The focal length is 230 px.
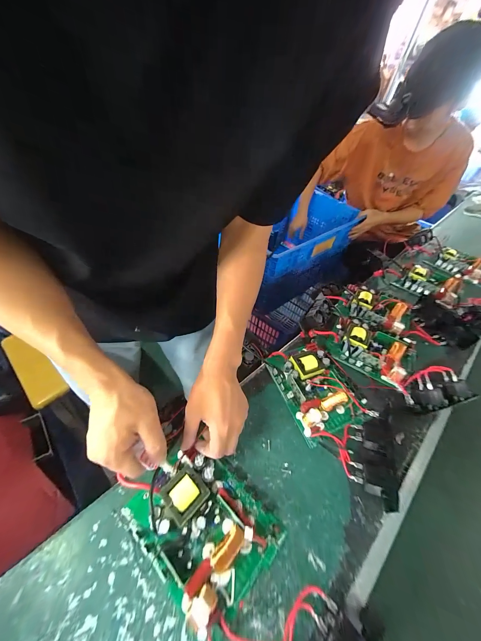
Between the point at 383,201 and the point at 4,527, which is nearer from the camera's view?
the point at 4,527

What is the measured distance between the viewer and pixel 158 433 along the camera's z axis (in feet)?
0.90

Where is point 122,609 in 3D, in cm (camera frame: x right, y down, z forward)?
(-12.5, 30.8, 24.4)

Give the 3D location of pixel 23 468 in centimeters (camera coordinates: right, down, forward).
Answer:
(-84.6, 57.4, 89.2)

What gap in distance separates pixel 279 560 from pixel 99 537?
220 mm

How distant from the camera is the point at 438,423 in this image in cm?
40.7

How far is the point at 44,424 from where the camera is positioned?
77.8 cm

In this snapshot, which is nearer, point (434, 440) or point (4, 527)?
point (434, 440)

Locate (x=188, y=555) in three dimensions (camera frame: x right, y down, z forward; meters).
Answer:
(-0.061, 0.276, 0.269)

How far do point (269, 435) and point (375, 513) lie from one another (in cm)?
16.9

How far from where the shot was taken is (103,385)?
0.875ft

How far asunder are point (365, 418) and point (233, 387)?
0.24 metres

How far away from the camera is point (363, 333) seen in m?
0.49

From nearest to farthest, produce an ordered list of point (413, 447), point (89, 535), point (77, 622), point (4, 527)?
point (77, 622) < point (89, 535) < point (413, 447) < point (4, 527)

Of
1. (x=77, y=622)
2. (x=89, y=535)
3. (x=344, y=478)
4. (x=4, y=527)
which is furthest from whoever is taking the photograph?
(x=4, y=527)

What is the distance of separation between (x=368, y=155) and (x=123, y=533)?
4.484ft

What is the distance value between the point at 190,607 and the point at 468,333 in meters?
0.69

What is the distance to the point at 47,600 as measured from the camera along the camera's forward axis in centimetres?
24.5

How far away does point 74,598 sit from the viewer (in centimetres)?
24.7

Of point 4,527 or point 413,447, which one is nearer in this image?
point 413,447

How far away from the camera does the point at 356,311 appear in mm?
553

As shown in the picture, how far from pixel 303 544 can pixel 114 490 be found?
255 mm

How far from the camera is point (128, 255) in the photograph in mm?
368
